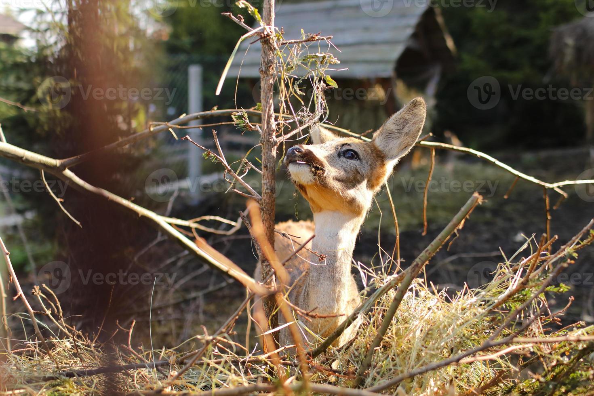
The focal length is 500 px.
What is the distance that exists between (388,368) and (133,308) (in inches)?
106

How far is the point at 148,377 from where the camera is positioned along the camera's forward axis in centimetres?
237

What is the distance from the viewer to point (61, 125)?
190 inches

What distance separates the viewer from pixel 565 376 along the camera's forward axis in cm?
215

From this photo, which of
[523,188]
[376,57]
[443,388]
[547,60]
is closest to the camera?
[443,388]

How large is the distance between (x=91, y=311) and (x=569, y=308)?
4.49m

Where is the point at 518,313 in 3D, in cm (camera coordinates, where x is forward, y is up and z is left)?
(218, -51, -97)

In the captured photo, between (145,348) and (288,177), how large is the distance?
2277 millimetres

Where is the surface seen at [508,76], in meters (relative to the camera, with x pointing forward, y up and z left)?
(15.12, 3.67, -6.41)

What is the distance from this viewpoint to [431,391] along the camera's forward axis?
2252mm

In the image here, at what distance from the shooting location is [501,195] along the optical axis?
32.2ft

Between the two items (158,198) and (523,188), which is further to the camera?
(523,188)

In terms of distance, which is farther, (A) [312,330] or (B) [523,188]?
(B) [523,188]

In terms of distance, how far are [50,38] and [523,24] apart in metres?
15.4

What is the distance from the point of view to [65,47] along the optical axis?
469cm

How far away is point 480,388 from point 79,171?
354cm

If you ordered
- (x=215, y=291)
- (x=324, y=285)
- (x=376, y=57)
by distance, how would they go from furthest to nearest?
(x=376, y=57), (x=215, y=291), (x=324, y=285)

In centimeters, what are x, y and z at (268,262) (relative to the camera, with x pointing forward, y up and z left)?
(248, -32, 14)

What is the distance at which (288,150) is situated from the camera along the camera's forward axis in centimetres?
256

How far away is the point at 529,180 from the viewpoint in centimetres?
309

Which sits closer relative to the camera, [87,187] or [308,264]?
[87,187]

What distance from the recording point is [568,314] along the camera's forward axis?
4906 mm

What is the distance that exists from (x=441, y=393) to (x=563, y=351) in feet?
2.03
